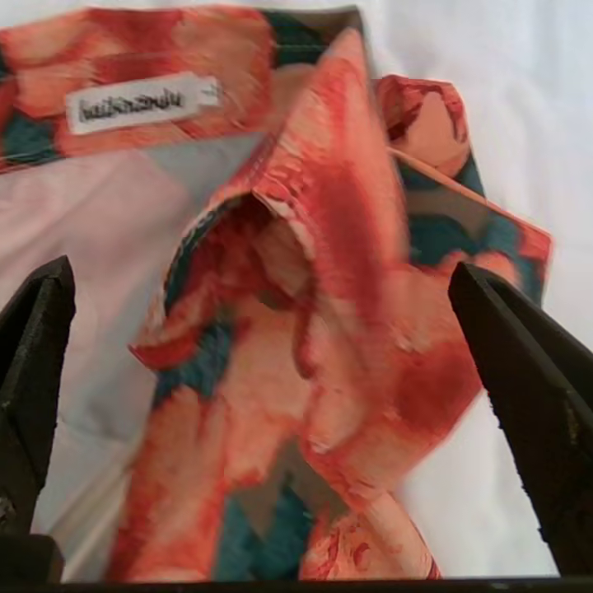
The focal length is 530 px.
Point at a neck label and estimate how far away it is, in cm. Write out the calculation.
Pixel: (133, 102)
Edges: (66, 114), (221, 90)
Apparent size = sqrt((221 - 66)^2 + (114 - 90)^2) = 157 px
Physical size: about 6.1 cm
Depth = focal length * physical size / apparent size = 530 * 6.1 / 157 = 20.6 cm
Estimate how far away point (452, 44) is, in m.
0.222
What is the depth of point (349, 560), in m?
0.227
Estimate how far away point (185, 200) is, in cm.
21.6
